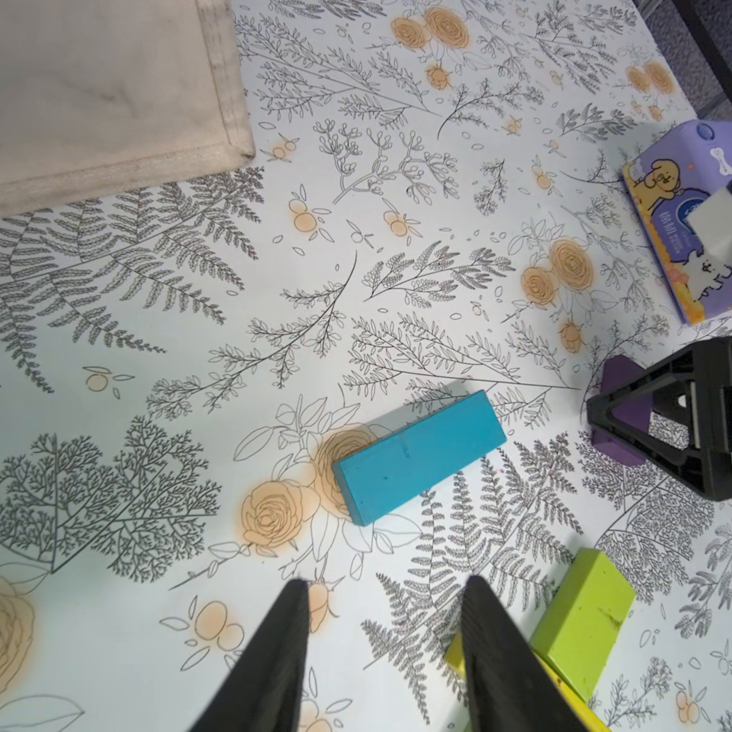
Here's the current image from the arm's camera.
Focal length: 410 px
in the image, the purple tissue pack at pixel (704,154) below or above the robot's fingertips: above
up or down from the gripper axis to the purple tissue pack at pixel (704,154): up
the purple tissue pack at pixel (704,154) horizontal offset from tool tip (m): 0.235 to the right
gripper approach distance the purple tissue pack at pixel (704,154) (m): 0.266
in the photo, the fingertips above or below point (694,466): below
